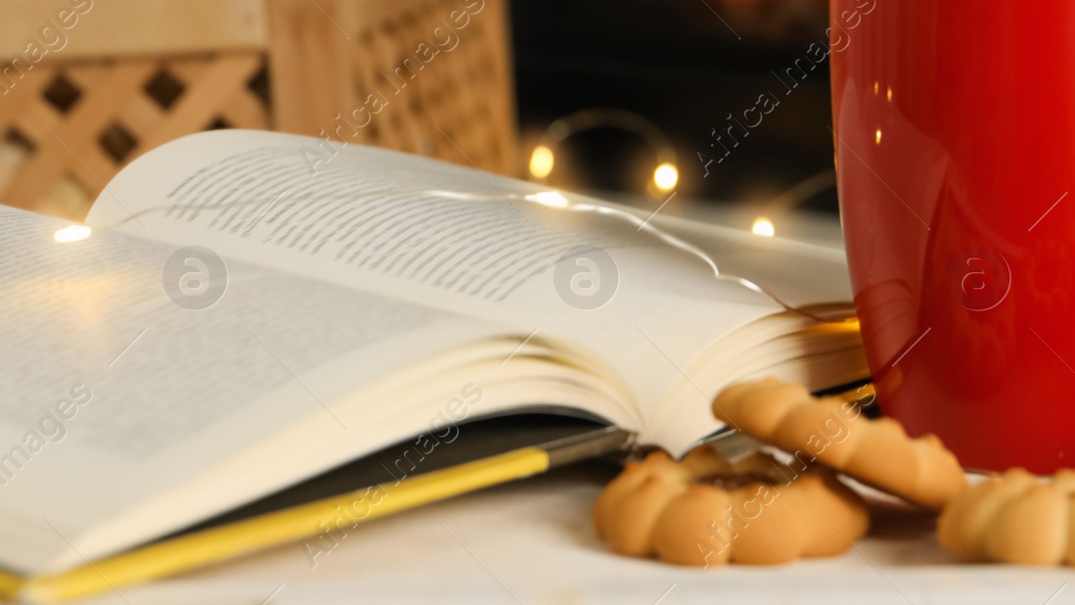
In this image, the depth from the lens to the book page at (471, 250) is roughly 0.456 m.
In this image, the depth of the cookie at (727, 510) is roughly 0.362 m.
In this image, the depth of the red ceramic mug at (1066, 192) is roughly 0.394 m.
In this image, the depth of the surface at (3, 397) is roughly 0.395 m.
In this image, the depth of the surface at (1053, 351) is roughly 0.402 m.
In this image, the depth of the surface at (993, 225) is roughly 0.397 m.
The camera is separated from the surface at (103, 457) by 0.369 m.
